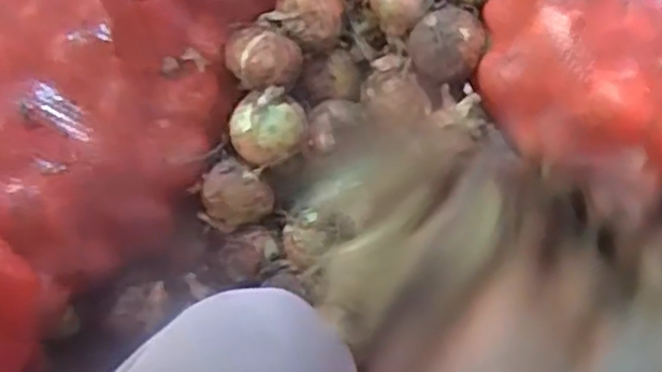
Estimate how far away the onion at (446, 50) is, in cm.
91.3
